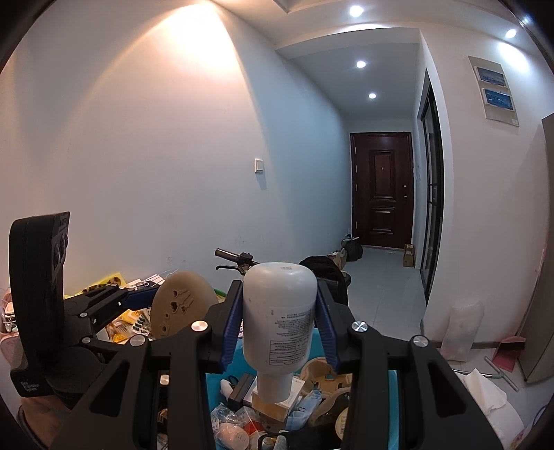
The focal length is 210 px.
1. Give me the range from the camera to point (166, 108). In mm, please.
744 mm.
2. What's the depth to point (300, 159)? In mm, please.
1877 mm.
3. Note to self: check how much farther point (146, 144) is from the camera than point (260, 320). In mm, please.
611 mm.
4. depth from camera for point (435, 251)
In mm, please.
1854 mm.
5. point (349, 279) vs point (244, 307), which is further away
Point (349, 279).
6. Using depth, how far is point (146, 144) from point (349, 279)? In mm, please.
1455 mm.
